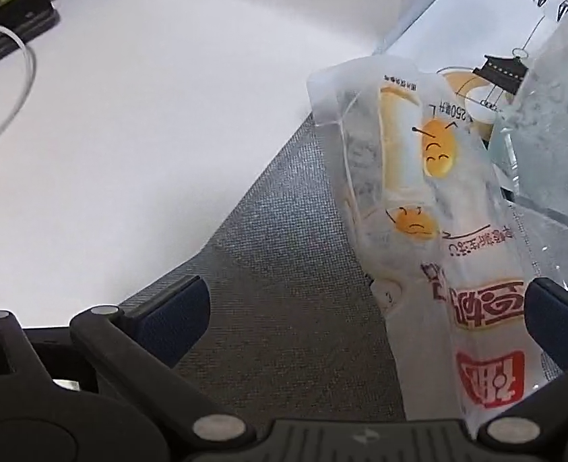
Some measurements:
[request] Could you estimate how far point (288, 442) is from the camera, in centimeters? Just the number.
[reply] 6.2
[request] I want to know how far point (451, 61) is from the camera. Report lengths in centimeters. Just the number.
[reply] 24.8
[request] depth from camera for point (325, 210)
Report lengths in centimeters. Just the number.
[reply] 21.1
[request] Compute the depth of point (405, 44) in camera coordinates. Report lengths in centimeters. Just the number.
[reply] 23.8
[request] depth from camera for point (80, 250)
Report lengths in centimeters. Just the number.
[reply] 24.0
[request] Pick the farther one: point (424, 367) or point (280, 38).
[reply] point (280, 38)
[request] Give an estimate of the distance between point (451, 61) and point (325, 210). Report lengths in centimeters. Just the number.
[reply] 11.6
